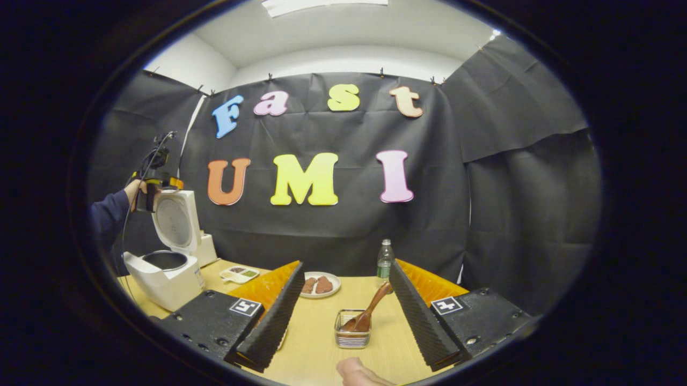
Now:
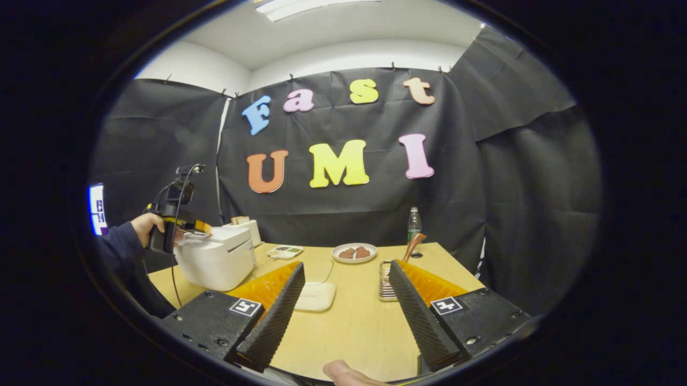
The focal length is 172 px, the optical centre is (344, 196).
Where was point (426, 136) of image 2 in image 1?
[408, 154]
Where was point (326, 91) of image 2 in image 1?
[302, 94]
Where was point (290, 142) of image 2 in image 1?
[254, 150]
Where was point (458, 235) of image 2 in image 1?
[434, 263]
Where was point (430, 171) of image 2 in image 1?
[409, 195]
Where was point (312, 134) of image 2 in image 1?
[279, 142]
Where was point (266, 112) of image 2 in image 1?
[235, 114]
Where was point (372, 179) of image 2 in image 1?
[341, 200]
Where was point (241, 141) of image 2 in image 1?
[205, 144]
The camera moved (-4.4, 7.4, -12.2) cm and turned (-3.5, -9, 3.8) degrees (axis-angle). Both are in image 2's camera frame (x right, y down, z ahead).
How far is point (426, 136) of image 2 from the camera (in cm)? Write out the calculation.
Match in image 1: (408, 154)
Lens distortion: too large to triangulate
Depth ~ 88.0 cm
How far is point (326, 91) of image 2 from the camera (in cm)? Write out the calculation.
Match in image 1: (302, 94)
Lens distortion: too large to triangulate
Depth ~ 100.6 cm
